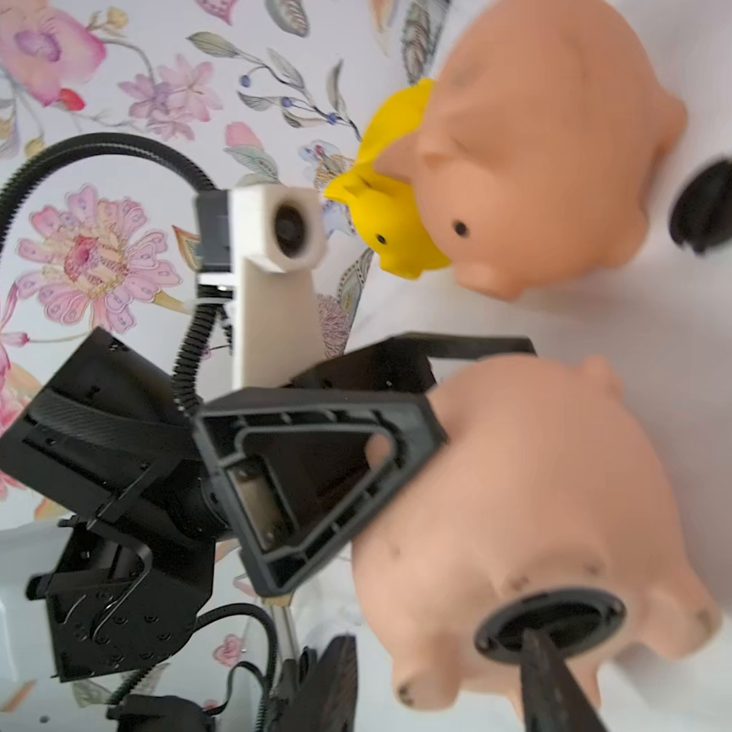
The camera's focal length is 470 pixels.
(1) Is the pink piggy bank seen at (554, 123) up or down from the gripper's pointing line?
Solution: up
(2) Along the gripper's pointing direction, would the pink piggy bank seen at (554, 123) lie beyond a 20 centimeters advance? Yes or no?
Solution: no
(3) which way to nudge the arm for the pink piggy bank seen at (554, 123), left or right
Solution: right
